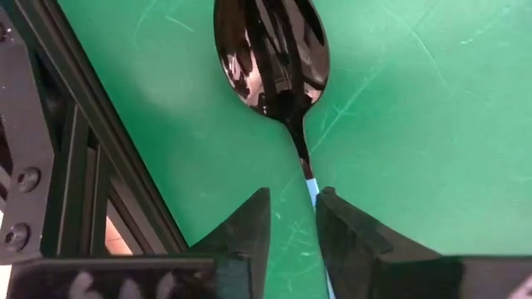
Estimate the left/right move needed to align the gripper with the spoon at (274, 57). Answer in cm.
0.7 cm left
in gripper frame, up/down to the spoon at (274, 57)?
Options: 5.4 cm up | 5.4 cm down
5.4 cm up
